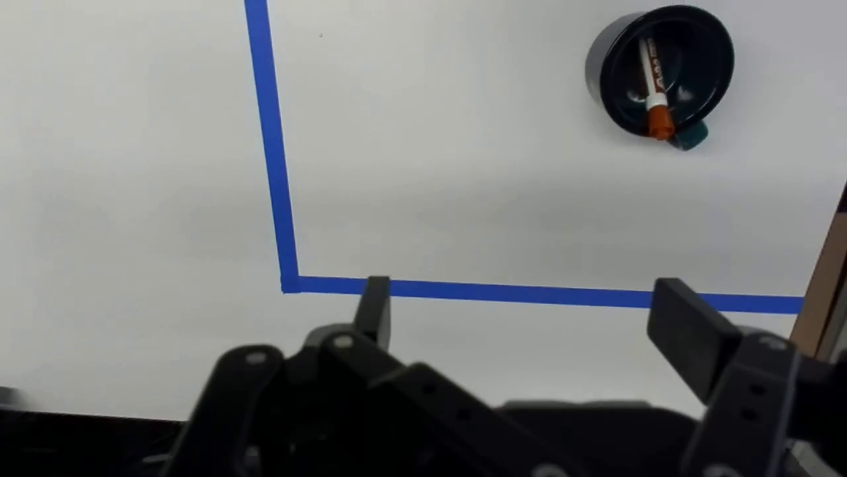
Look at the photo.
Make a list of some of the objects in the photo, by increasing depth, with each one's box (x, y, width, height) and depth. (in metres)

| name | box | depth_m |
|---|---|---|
| orange marker | [639, 37, 36, 103] | 0.395 |
| dark green mug | [585, 5, 150, 145] | 0.429 |

